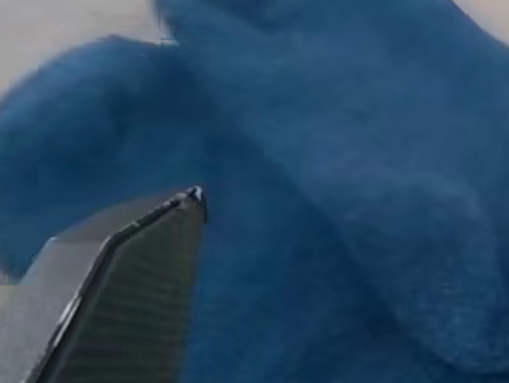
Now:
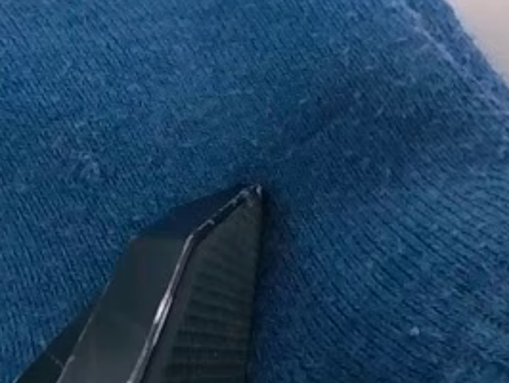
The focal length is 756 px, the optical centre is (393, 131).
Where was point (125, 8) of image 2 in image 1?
hidden
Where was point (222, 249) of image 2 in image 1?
on the gripper
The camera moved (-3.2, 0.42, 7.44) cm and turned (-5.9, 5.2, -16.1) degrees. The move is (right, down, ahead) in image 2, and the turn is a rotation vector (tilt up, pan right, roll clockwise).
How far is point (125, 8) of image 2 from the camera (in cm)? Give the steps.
Same point in image 1: hidden, so can't triangulate
Estimated depth ≈ 10.8 cm
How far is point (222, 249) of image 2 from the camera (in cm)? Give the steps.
Same point in image 1: it moves with the camera, so can't triangulate
Estimated depth ≈ 8.3 cm
